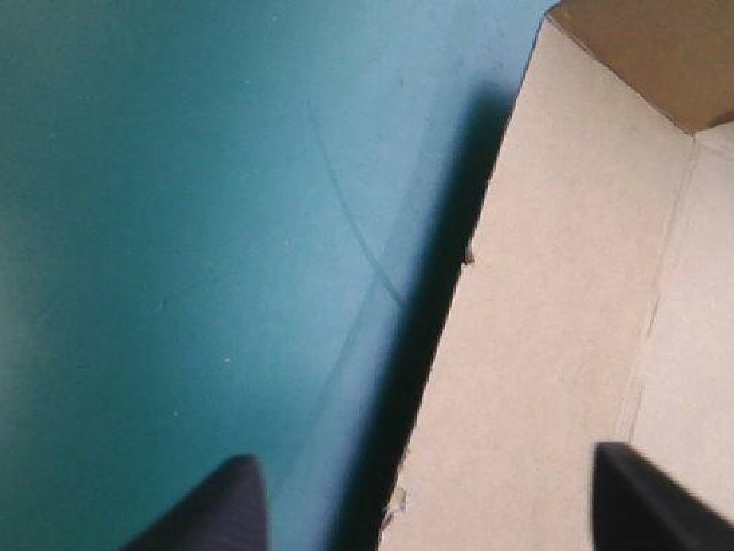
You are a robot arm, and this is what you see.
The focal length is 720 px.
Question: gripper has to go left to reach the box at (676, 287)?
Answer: No

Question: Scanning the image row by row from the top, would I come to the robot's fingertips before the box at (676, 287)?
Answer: No.

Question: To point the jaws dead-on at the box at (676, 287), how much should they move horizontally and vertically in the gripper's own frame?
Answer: 11.0 centimetres to the right, then 2.8 centimetres down.

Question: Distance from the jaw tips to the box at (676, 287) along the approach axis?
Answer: Approx. 19.2 centimetres.

